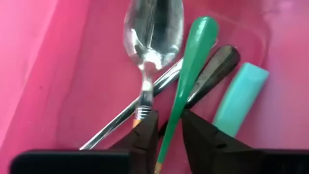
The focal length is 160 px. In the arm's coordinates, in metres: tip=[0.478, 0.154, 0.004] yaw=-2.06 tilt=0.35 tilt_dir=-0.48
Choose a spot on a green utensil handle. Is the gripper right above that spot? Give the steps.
Green utensil handle: pixel (185, 77)
Spot straight below the gripper: (170, 115)
Offset right in the image ≈ 0.010 m
Offset up in the image ≈ 0.027 m
Image right, in the arm's axes = (cos(yaw), sin(yaw)) = (cos(-2.06), sin(-2.06)) = (-0.470, -0.883)
Image up, in the arm's axes = (-sin(yaw), cos(yaw)) = (0.883, -0.470)
Move = offset right × image right + offset up × image up = 0.010 × (-0.470, -0.883) + 0.027 × (0.883, -0.470) = (0.019, -0.022) m
Target = tip + move = (0.478, 0.154) + (0.019, -0.022) = (0.497, 0.132) m
Length of the move = √(0.019² + (-0.022)²) = 0.029 m
Lined up (within 0.02 m)? 0.029 ≥ 0.02, so no
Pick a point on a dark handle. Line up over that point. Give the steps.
Dark handle: pixel (218, 63)
Spot straight below the gripper: (170, 115)
Offset right in the image ≈ 0.035 m
Offset up in the image ≈ 0.038 m
Image right, in the arm's axes = (cos(yaw), sin(yaw)) = (cos(-2.06), sin(-2.06)) = (-0.470, -0.883)
Image up, in the arm's axes = (-sin(yaw), cos(yaw)) = (0.883, -0.470)
Move = offset right × image right + offset up × image up = 0.035 × (-0.470, -0.883) + 0.038 × (0.883, -0.470) = (0.017, -0.049) m
Target = tip + move = (0.478, 0.154) + (0.017, -0.049) = (0.495, 0.105) m
Length of the move = √(0.017² + (-0.049)²) = 0.052 m
Lined up to begin with (within 0.02 m)? 0.052 ≥ 0.02, so no
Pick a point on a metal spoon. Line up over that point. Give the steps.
Metal spoon: pixel (152, 33)
Spot straight below the gripper: (170, 115)
Offset right in the image ≈ -0.012 m
Offset up in the image ≈ 0.057 m
Image right, in the arm's axes = (cos(yaw), sin(yaw)) = (cos(-2.06), sin(-2.06)) = (-0.470, -0.883)
Image up, in the arm's axes = (-sin(yaw), cos(yaw)) = (0.883, -0.470)
Move = offset right × image right + offset up × image up = -0.012 × (-0.470, -0.883) + 0.057 × (0.883, -0.470) = (0.056, -0.016) m
Target = tip + move = (0.478, 0.154) + (0.056, -0.016) = (0.534, 0.138) m
Length of the move = √(0.056² + (-0.016)²) = 0.058 m
Lined up to begin with (within 0.02 m)? 0.058 ≥ 0.02, so no
